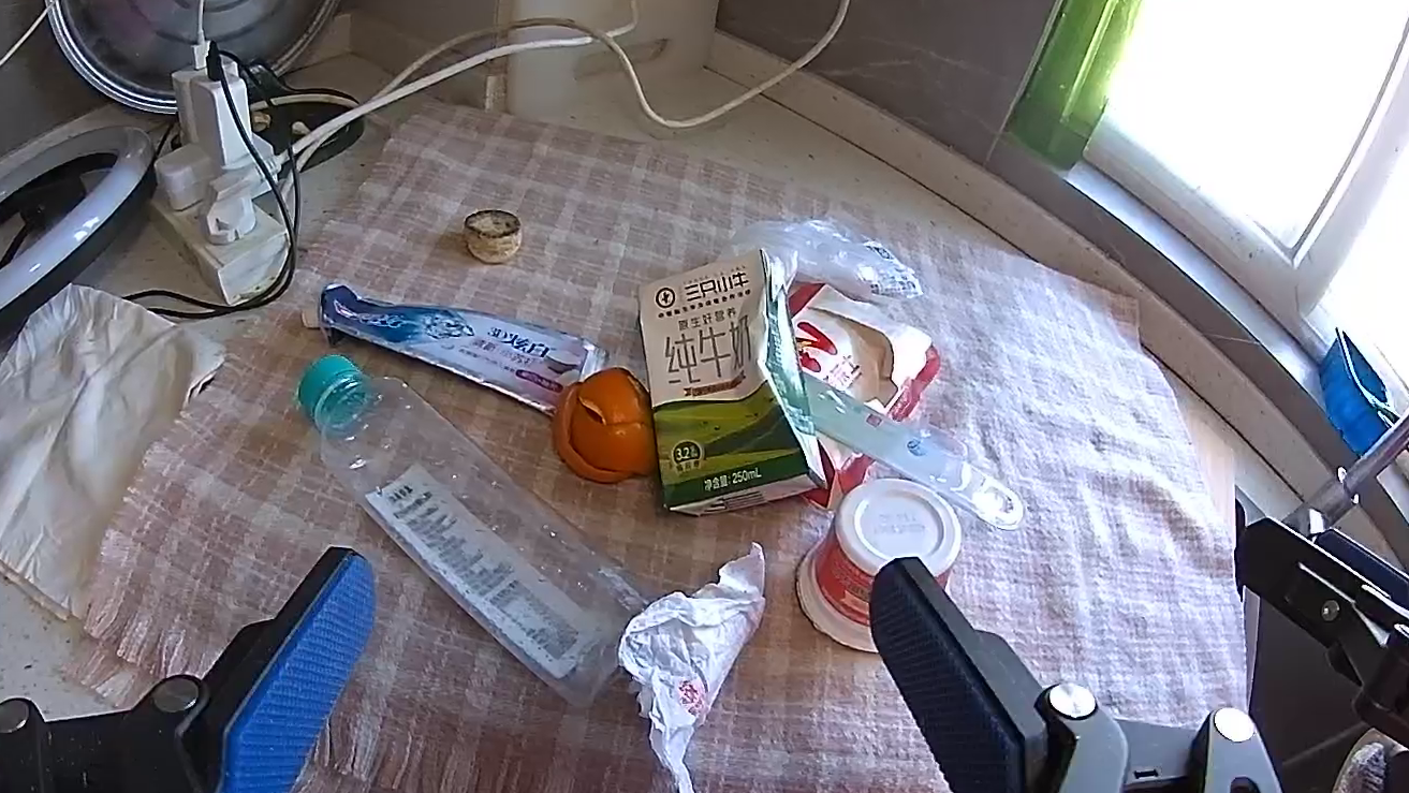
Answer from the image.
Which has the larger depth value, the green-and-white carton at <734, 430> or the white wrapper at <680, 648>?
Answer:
the green-and-white carton
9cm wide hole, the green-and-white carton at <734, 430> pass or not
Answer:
yep
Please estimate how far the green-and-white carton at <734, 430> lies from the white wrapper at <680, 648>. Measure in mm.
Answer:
94mm
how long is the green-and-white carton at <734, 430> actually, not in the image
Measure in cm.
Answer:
10.6cm
